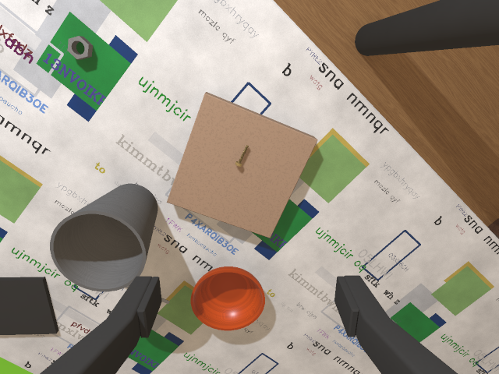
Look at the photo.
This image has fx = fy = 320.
**Need to know: does aligning with the nut require a leftward move of the jaws?**
yes

**Need to align with the bowl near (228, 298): what's my horizontal and vertical correction? Answer in a sentence.**
The horizontal and vertical correction to target the bowl is 2.7cm to the left and 21.6cm down.

**Is the bowl beyond where the jaws end up after a 15cm advance along their pointing direction?**
yes

**To point the jaws dead-on at the tile near (26, 307), how much should they move horizontally and vertically in the gripper's own frame? Answer in a sentence.**
For the TCP to aim directly at the tile near (26, 307), the required in-plane correction is 29.3cm to the left and 22.0cm down.

**Question for the scene: gripper goes 51cm ahead in its facing direction — is the box near (245, 185) still beyond it?**
no

